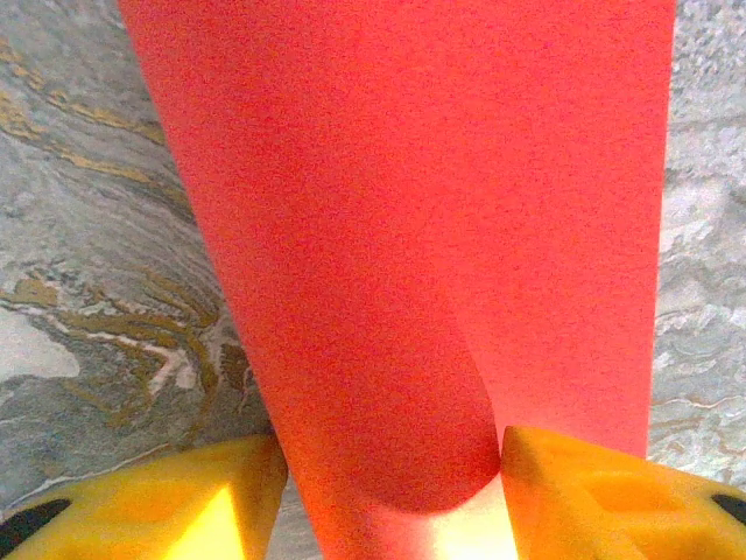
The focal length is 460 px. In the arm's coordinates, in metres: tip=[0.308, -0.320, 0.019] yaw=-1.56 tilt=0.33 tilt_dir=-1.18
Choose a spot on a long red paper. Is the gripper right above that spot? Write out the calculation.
Long red paper: at (423, 181)
Where the gripper would land: (385, 452)
Error right in the picture ≈ 0.007 m
Error up in the picture ≈ 0.054 m
Picture right, in the arm's axes = (cos(yaw), sin(yaw)) = (cos(-1.56), sin(-1.56)) = (0.011, -1.000)
Picture up, in the arm's axes = (-sin(yaw), cos(yaw)) = (1.000, 0.011)
Move = error right * picture right + error up * picture up = 0.007 * (0.011, -1.000) + 0.054 * (1.000, 0.011) = (0.054, -0.006) m
New position = tip + move = (0.308, -0.320) + (0.054, -0.006) = (0.362, -0.326) m
Distance to move = sqrt(0.054^2 + (-0.006)^2) = 0.054 m
Lined up (within 0.02 m)? 0.054 >= 0.02, so no
